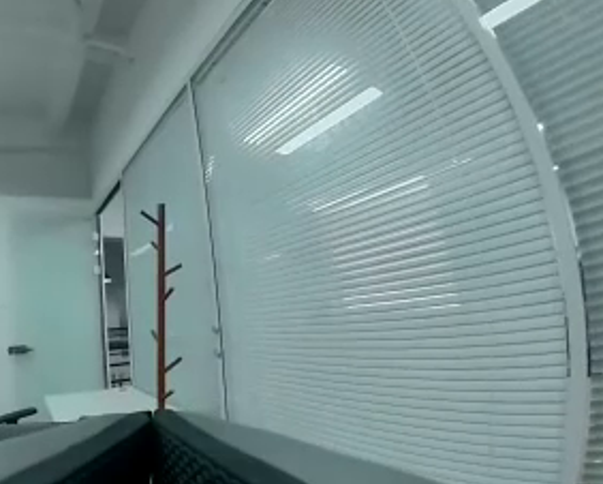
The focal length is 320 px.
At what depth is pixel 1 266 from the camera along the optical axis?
199.5 cm

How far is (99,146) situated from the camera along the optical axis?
2.505m

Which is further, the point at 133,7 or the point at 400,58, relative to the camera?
the point at 133,7

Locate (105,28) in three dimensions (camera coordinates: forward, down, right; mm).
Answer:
(2039, -1809, -1416)

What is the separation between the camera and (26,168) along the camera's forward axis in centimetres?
228.7

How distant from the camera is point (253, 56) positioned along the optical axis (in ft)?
4.082

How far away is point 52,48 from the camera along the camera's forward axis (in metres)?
1.892

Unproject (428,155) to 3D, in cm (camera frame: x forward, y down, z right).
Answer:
(83.0, -20.6, 31.6)

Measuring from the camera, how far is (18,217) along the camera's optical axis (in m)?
2.173

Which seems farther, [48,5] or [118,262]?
[118,262]

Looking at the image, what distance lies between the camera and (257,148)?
1.215 metres

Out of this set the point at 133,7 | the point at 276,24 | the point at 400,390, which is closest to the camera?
the point at 400,390

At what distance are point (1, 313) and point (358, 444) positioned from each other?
2.935 meters

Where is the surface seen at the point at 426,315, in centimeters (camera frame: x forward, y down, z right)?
(80.1, 16.7, 30.0)

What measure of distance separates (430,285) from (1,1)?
299.3 centimetres

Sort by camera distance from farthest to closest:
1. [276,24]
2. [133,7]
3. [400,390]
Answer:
1. [133,7]
2. [276,24]
3. [400,390]

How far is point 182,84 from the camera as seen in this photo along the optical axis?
1.608 m

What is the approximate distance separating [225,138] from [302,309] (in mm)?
789

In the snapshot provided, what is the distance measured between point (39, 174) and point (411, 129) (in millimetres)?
3147

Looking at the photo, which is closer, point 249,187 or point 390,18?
point 390,18

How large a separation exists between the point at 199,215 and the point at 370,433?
1.100 meters

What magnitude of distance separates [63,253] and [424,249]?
9.653 ft

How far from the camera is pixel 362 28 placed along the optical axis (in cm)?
94.1
